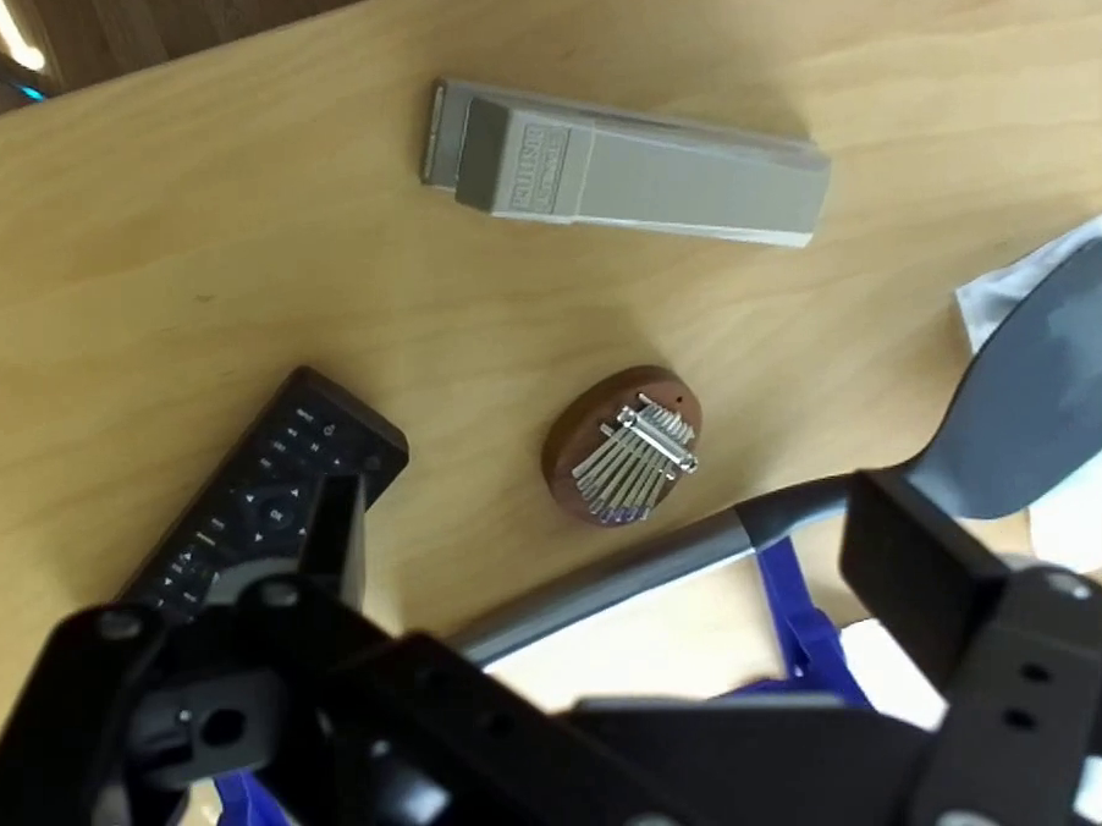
1. Do you think the long grey stapler or the pale wooden worktop is closer to the camera?
Options: the pale wooden worktop | the long grey stapler
the long grey stapler
2. Can the hand, opened 0.12 metres, get around the round brown thumb piano?
Options: Yes | No
Yes
3. Please report the distance between the lens and the round brown thumb piano.
Options: 0.77 metres | 0.35 metres | 0.52 metres | 1.15 metres
0.35 metres
